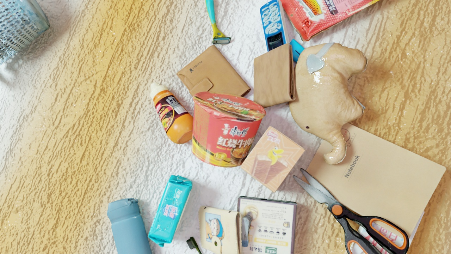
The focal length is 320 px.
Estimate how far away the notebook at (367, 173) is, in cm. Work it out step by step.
Edge pixels: (317, 149), (429, 201)
Physical size across the view ≈ 23.1 cm
Apparent size = √((429 − 317)² + (201 − 149)²) = 123 px
Depth = focal length × physical size / apparent size = 320 × 23.1 / 123 = 60.1 cm
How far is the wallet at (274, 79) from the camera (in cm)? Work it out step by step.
Edge pixels: (274, 48), (274, 105)
Physical size across the view ≈ 11.3 cm
Apparent size = 105 − 48 = 57 px
Depth = focal length × physical size / apparent size = 320 × 11.3 / 57 = 63.4 cm
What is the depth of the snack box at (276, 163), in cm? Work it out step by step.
Edge pixels: (287, 137), (256, 180)
Physical size across the view ≈ 10.1 cm
Apparent size = √((287 − 256)² + (180 − 137)²) = 53 px
Depth = focal length × physical size / apparent size = 320 × 10.1 / 53 = 61.0 cm
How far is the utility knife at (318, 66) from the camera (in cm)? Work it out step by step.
Edge pixels: (293, 60), (365, 107)
Physical size across the view ≈ 17.6 cm
Apparent size = √((365 − 293)² + (107 − 60)²) = 86 px
Depth = focal length × physical size / apparent size = 320 × 17.6 / 86 = 65.5 cm
